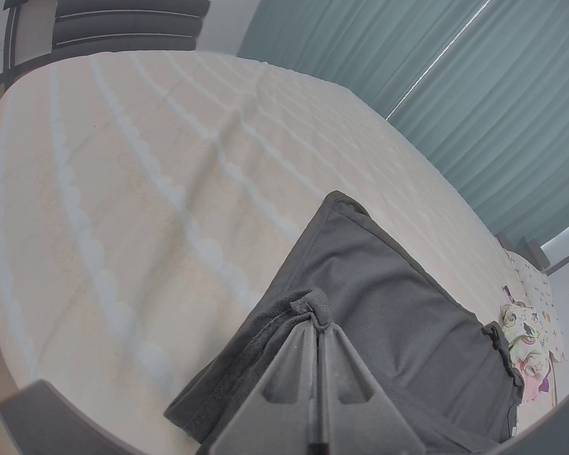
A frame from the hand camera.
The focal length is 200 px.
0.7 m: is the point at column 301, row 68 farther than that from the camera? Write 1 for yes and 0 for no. 1
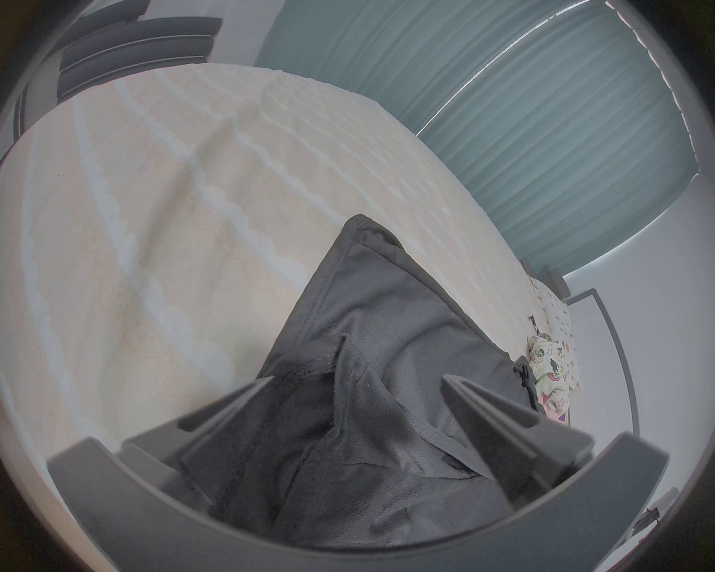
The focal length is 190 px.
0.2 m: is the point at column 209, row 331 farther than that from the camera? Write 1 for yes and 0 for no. 0
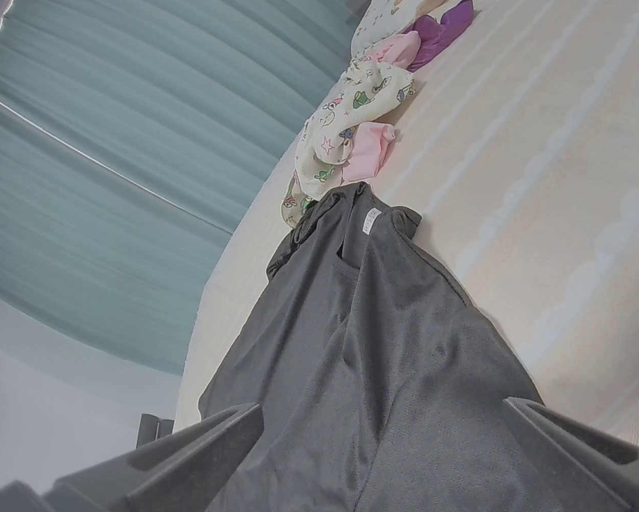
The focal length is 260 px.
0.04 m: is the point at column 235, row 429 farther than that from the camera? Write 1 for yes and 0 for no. 1
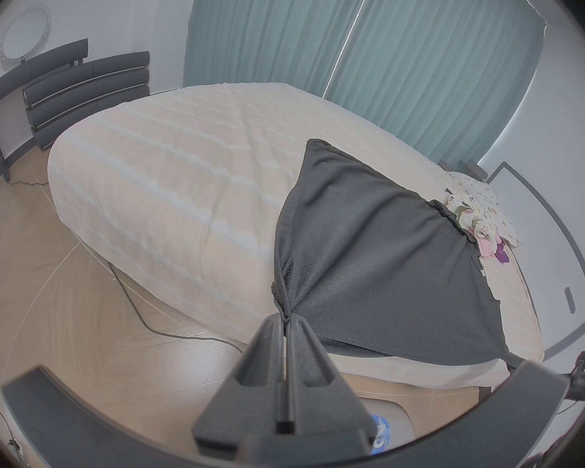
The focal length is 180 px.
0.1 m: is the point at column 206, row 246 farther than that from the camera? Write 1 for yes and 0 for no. 1
